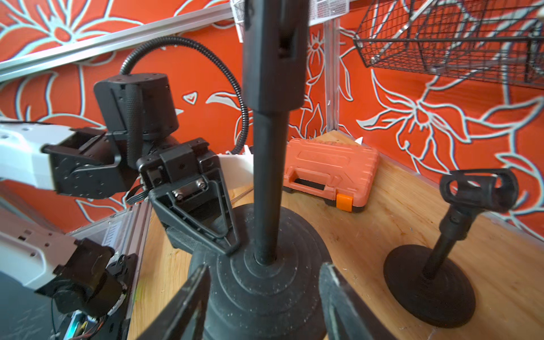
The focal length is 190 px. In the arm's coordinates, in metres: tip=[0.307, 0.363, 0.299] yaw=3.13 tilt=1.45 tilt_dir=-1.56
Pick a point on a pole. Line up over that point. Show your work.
Pole: pixel (269, 177)
Spot straight below the gripper: (278, 310)
Error right in the picture ≈ 0.008 m, ignoring height (the point only appears left of the landing spot because of the viewpoint)
Error up in the picture ≈ 0.021 m
Picture right, in the arm's axes = (cos(yaw), sin(yaw)) = (cos(3.13), sin(3.13)) = (-1.000, 0.012)
Picture up, in the arm's axes = (-sin(yaw), cos(yaw)) = (-0.012, -1.000)
Move = error right × picture right + error up × picture up = 0.008 × (-1.000, 0.012) + 0.021 × (-0.012, -1.000) = (-0.008, -0.021) m
New position = tip + move = (0.307, 0.363) + (-0.008, -0.021) = (0.299, 0.342) m
Distance to move = √((-0.008)² + (-0.021)²) = 0.022 m
Lined up before moving (within 0.02 m)? 0.022 ≥ 0.02, so no
